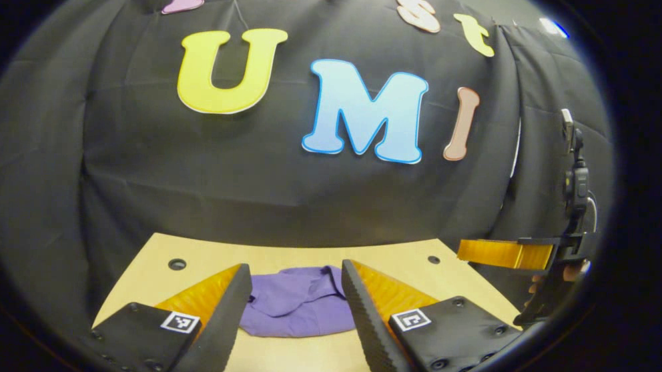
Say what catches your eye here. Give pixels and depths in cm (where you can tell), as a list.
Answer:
- light wooden table (297, 369)
- purple garment (297, 303): 46.0 cm

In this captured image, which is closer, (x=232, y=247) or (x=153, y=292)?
(x=153, y=292)

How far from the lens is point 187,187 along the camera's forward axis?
1.964 ft

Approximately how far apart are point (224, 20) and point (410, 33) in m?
0.714

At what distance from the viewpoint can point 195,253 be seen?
1.891 feet

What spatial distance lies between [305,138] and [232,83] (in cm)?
32.2

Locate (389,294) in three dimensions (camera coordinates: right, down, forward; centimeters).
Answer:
(3.4, 6.6, 9.8)

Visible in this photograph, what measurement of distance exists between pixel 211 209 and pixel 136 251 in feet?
1.836

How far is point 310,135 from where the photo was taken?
0.619 m

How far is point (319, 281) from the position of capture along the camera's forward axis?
560mm

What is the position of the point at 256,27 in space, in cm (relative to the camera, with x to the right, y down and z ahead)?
(-23.0, -62.9, 51.0)

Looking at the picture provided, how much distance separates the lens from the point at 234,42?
1.690ft

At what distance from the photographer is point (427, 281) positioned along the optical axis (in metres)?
0.622

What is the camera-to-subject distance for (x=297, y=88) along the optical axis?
584 millimetres

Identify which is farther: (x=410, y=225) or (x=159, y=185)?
(x=410, y=225)

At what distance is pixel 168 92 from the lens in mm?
510

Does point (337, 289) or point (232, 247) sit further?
point (232, 247)

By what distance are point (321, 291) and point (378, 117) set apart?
1.988ft
